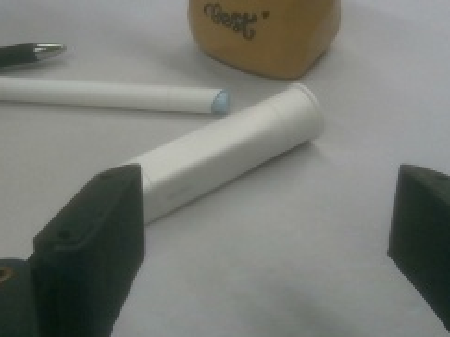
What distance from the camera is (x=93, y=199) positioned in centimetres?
8.1

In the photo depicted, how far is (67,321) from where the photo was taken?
6.9cm

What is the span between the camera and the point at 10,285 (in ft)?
0.204

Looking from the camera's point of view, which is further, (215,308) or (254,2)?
(254,2)

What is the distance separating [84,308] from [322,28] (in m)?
0.181

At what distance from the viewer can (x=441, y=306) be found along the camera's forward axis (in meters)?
0.081

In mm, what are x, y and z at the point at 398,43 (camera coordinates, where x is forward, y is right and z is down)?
(240, 106, -76)

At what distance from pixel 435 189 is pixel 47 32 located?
262mm

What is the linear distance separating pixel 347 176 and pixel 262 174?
0.037 m

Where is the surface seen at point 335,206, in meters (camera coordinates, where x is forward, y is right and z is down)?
(0.163, 0.045, 0.015)

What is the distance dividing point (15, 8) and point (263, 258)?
265mm

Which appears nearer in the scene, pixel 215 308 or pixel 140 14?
pixel 215 308

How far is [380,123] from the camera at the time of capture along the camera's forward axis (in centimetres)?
19.4

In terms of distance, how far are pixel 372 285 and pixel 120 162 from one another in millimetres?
117

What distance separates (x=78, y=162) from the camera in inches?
7.32

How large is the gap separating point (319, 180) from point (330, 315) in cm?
5.8

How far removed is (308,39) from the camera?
0.655 feet

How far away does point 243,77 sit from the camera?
0.223 meters

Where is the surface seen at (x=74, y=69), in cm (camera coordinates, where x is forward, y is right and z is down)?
(23.6, -8.8, -5.8)

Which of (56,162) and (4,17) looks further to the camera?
(4,17)

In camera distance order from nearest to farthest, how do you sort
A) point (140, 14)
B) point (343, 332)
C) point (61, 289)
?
point (61, 289) < point (343, 332) < point (140, 14)

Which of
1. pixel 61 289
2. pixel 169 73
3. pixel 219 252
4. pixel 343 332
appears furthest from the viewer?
pixel 169 73

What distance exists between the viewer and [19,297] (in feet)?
0.196
